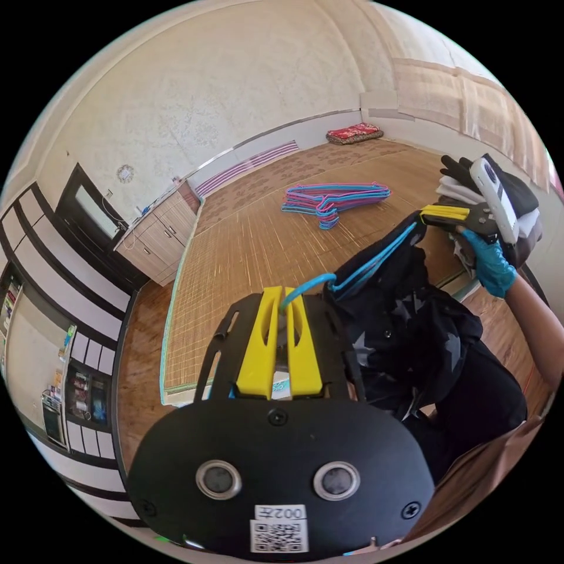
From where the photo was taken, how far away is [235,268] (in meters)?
0.847

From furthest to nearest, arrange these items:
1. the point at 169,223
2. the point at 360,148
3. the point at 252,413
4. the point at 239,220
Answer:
the point at 169,223 → the point at 360,148 → the point at 239,220 → the point at 252,413

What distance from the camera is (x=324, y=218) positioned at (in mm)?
713

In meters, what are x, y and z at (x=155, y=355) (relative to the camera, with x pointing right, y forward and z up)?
(-1.694, 1.684, -0.908)

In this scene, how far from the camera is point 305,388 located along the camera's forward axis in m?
0.061

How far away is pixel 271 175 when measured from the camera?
163.6 cm

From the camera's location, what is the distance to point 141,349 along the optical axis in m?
1.892

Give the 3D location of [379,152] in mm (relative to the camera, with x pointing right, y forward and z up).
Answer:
(999, 1217, 1404)

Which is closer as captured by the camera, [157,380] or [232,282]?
[232,282]

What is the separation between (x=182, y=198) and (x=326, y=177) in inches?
66.80

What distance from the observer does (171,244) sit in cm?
204.2

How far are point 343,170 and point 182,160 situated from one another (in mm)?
2137

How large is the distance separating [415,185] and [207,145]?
2.451 metres

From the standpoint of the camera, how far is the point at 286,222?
36.49 inches

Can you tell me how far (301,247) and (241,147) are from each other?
7.027 feet

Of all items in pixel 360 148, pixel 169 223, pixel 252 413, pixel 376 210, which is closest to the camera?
pixel 252 413

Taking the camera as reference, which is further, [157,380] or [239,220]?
[157,380]

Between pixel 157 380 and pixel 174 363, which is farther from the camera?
pixel 157 380

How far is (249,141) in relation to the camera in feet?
5.714

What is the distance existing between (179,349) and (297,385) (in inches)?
32.77

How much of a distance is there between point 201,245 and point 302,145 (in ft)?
6.940

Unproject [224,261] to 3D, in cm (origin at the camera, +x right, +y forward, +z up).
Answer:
(-35.0, 93.2, 15.1)

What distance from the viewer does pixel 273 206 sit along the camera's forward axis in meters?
1.114
